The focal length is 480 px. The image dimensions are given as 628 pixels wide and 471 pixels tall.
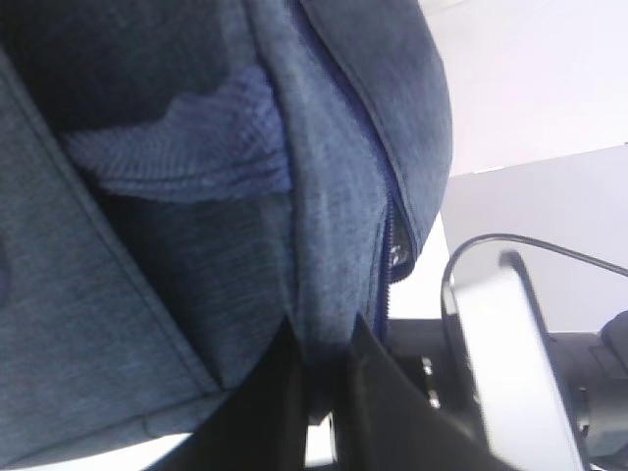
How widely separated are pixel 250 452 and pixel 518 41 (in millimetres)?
1044

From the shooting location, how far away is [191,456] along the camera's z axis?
0.208ft

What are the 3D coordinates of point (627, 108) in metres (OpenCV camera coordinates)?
(0.627, -0.222, 0.975)

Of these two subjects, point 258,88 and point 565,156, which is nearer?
point 258,88

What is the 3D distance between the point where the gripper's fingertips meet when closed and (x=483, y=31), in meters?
0.990

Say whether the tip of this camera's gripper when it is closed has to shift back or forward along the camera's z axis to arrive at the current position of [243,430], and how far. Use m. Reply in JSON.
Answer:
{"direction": "back", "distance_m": 0.049}

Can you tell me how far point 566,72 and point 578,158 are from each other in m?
0.214

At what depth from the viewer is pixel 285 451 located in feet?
0.218

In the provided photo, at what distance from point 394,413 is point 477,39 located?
3.364ft

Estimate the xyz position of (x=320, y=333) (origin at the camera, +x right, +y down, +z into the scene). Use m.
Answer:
(0.001, 0.024, 0.102)

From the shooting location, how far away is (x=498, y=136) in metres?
1.087

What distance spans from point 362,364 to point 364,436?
22mm

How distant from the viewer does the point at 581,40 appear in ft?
2.980

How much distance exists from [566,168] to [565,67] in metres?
0.236

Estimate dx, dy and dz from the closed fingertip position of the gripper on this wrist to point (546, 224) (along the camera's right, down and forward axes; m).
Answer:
(0.506, -0.025, 0.946)

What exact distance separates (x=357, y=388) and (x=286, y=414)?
0.014 metres

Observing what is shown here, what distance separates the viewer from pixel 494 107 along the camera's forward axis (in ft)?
3.412

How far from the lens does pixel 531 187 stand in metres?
1.107

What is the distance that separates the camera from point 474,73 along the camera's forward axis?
1004mm

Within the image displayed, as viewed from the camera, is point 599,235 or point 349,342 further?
point 599,235

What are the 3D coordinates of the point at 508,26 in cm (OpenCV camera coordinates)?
(37.7, -37.2, 94.2)

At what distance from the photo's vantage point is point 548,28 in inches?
36.14

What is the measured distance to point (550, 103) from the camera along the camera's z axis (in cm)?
100.5
